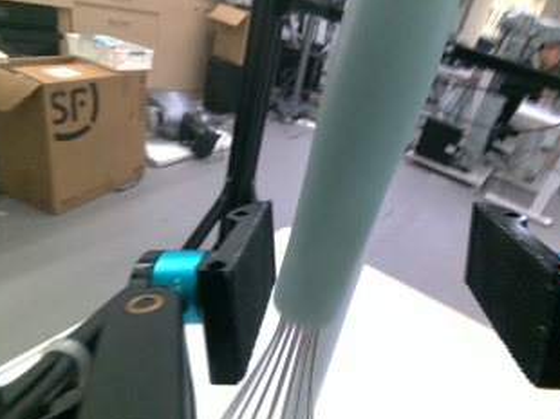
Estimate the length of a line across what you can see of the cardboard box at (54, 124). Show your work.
True size ≈ 57.0 cm
Endpoints: (46, 62), (65, 210)
Size in the image = √((65 − 46)² + (210 − 62)²) = 149 px
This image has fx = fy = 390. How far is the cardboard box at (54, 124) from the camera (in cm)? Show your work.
Depth = focal length × true size ÷ size in the image = 390 × 57.0 ÷ 149 = 149.2 cm
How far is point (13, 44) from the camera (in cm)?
198.2
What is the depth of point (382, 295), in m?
0.63
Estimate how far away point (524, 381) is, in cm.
54.8
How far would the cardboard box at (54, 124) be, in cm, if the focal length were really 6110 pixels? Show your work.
Depth = focal length × true size ÷ size in the image = 6110 × 57.0 ÷ 149 = 2337.4 cm
